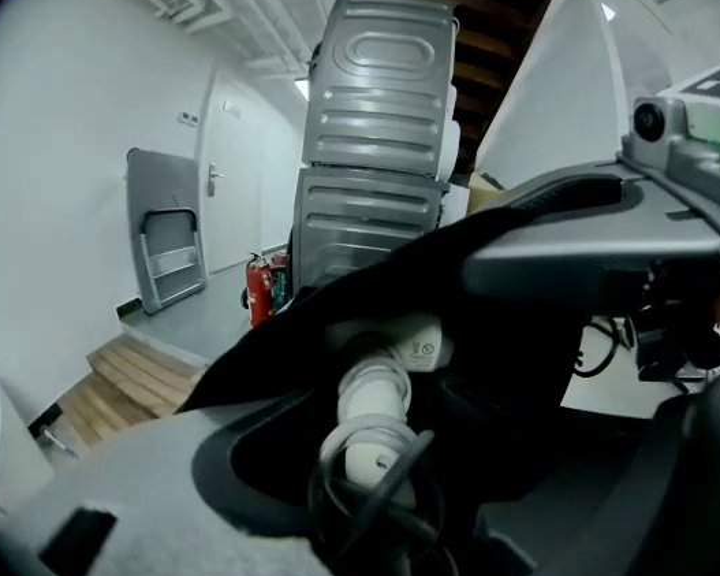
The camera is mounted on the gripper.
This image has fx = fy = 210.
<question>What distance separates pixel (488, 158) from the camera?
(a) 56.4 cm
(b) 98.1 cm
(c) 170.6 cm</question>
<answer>c</answer>
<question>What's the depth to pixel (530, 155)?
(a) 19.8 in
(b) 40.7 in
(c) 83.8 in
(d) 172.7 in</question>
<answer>b</answer>
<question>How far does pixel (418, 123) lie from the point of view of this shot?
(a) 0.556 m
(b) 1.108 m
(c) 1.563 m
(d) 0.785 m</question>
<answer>a</answer>
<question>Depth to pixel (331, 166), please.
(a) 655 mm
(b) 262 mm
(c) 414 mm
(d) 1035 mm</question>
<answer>a</answer>
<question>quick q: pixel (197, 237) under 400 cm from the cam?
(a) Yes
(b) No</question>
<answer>a</answer>
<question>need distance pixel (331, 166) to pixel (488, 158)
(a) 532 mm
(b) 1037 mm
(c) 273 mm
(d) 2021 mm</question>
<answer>d</answer>
